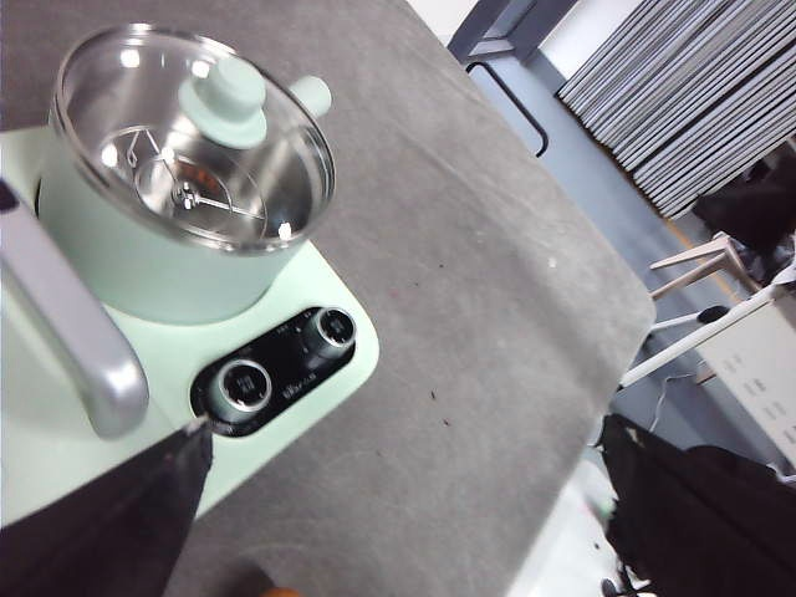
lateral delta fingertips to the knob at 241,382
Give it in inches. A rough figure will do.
Left: 4 in
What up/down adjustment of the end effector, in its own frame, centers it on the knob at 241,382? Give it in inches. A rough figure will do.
Down: 4 in
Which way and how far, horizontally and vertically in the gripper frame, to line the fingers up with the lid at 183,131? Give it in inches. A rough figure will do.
Left: 5 in, up: 2 in
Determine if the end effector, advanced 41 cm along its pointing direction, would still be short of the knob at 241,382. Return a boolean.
False
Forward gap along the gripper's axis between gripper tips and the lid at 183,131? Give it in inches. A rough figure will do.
9 in
